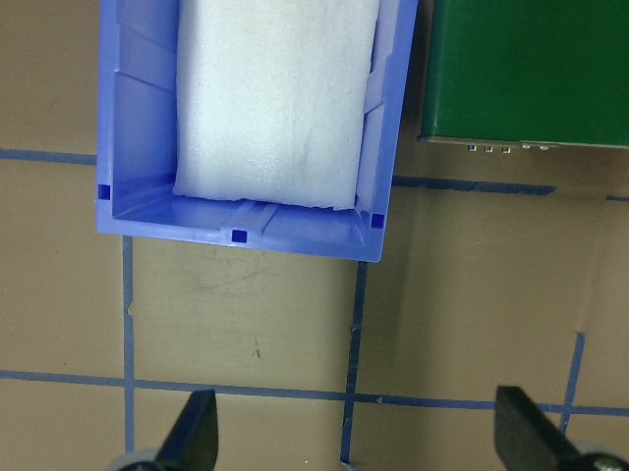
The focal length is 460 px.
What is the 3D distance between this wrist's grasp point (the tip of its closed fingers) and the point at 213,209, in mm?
265

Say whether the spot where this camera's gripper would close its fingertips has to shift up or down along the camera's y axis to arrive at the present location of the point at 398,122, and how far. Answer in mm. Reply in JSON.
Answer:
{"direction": "up", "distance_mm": 134}

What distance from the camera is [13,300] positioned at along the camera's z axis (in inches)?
18.59

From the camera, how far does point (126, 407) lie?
49.8cm

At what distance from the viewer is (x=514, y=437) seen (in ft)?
0.429

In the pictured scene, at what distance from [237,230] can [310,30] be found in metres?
0.193

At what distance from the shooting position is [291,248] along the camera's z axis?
320 millimetres

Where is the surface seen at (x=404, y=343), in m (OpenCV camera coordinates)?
(0.093, 0.113, 0.484)

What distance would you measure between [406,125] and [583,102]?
147mm

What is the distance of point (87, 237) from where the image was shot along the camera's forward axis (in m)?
0.459

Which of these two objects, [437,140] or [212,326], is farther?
[212,326]

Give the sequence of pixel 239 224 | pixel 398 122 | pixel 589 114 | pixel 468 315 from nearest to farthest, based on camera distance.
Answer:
pixel 398 122 → pixel 239 224 → pixel 589 114 → pixel 468 315

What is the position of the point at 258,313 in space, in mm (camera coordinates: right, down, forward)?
(-61, 80, 476)

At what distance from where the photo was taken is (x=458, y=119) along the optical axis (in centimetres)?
36.6

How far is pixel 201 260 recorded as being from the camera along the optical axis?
0.464m

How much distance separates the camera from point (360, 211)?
38.9 cm

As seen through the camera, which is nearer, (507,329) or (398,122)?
(398,122)

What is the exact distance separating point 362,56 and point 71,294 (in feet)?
1.221

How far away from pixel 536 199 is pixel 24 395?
57.8cm

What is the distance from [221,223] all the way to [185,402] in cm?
25.6

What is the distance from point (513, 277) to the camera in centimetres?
47.0

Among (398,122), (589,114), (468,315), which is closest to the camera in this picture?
(398,122)

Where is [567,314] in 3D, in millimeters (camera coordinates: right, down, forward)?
(263, 81, 479)

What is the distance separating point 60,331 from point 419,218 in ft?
1.284

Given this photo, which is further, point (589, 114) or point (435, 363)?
point (435, 363)

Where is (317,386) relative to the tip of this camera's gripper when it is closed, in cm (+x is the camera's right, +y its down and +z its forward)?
(-1.2, 10.4, 33.3)

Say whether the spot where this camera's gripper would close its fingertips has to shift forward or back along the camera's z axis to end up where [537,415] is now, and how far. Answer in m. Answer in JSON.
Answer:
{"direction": "back", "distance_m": 0.035}
